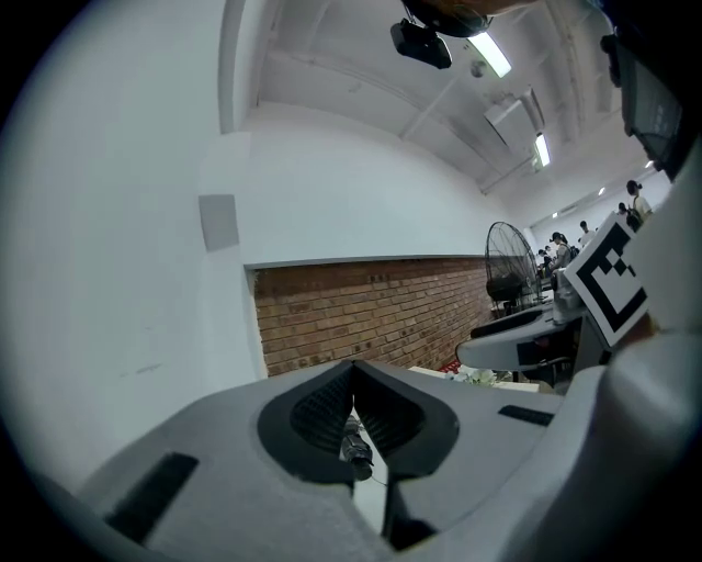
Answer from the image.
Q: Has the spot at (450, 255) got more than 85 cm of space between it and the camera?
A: Yes.
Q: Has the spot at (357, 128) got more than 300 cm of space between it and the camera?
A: No.
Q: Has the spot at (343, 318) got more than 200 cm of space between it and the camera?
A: No.
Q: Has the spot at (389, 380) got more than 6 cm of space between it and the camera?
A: Yes.
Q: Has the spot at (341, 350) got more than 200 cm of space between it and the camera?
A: No.
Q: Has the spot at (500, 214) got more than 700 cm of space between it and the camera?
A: No.
